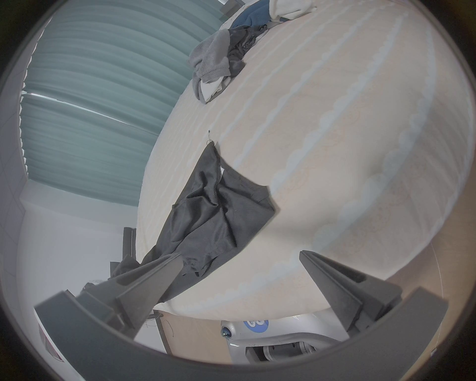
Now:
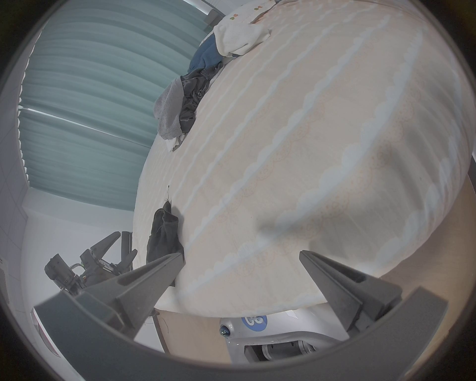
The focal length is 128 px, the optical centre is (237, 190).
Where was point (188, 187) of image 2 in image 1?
[262, 106]
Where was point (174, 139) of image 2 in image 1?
[218, 81]
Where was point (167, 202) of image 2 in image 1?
[213, 142]
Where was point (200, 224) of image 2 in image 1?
[315, 127]
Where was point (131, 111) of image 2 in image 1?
[140, 95]
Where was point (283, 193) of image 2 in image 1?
out of view
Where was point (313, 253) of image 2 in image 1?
on the gripper
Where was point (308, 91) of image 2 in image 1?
out of view
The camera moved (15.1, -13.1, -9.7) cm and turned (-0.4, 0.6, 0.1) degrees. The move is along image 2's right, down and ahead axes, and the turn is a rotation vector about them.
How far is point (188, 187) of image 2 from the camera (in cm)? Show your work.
Same point in image 1: (262, 106)
Lens distortion: too large to triangulate
Depth by eye ≈ 28.3 cm
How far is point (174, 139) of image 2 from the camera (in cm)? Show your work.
Same point in image 1: (218, 81)
Lens distortion: too large to triangulate
Depth by eye ≈ 37.2 cm
